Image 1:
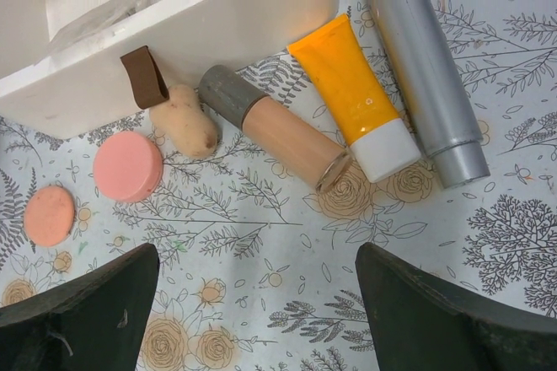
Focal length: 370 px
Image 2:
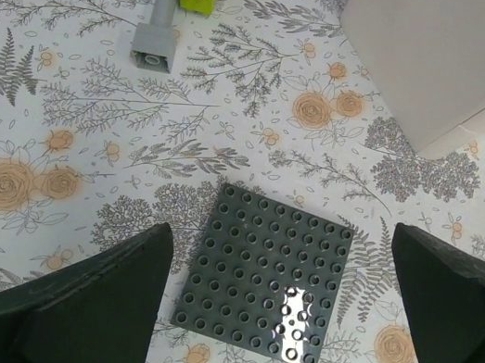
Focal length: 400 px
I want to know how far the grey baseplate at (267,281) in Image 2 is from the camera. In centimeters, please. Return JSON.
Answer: {"result_cm": 34.5}
